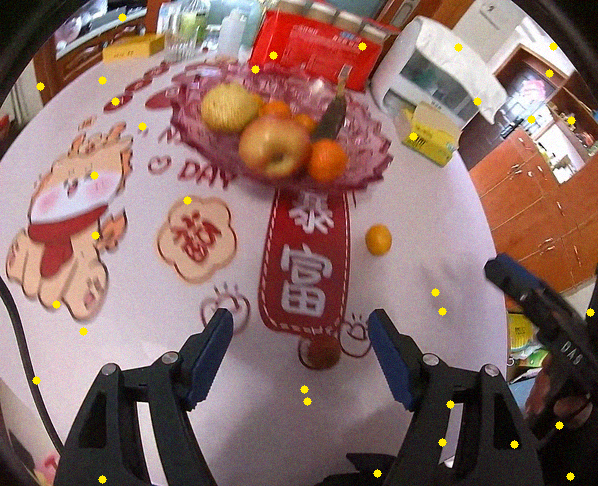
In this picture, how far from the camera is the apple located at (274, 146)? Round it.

18 centimeters.

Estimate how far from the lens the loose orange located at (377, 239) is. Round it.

25 centimeters.

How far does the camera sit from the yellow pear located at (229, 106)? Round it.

19 centimeters.

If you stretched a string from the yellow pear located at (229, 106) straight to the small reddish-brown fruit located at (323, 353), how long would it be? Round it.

25 centimeters.

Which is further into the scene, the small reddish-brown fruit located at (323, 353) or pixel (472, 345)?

Pixel (472, 345).

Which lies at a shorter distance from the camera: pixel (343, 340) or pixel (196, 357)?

Pixel (196, 357).

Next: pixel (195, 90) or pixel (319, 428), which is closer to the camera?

Pixel (319, 428).

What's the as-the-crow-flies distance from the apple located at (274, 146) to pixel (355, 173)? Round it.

11 centimeters.

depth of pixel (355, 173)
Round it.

25 centimeters.

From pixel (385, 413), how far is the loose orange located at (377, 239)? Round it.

20 centimeters.

